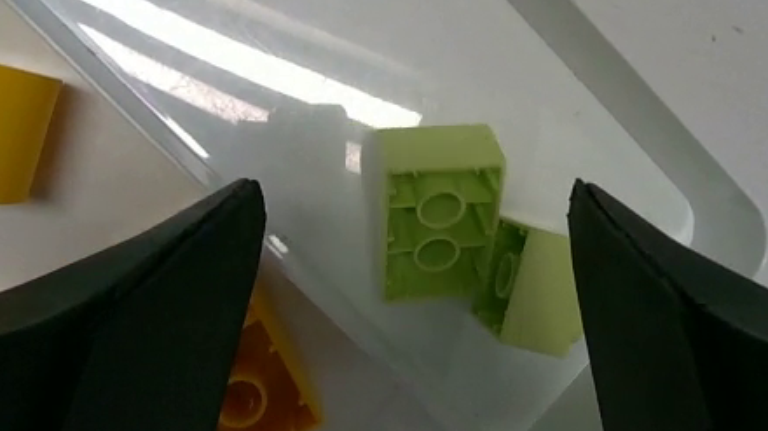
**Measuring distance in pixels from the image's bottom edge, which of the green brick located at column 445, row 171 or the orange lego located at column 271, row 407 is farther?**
the green brick

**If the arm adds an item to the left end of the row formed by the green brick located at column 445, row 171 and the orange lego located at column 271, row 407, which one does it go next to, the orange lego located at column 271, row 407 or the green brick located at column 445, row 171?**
the orange lego

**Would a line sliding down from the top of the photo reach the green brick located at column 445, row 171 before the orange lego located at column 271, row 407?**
yes

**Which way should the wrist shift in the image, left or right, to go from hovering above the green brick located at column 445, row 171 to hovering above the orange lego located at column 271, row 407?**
left

